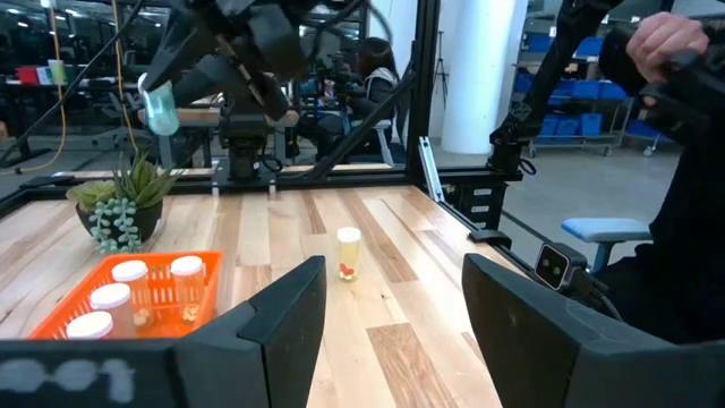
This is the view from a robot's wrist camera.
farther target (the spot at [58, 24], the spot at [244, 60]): The spot at [58, 24]
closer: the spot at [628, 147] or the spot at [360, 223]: The spot at [360, 223]
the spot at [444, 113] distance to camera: 3987 mm
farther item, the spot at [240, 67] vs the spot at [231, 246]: The spot at [231, 246]
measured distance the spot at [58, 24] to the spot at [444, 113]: 3814 mm
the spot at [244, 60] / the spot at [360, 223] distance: 327 mm
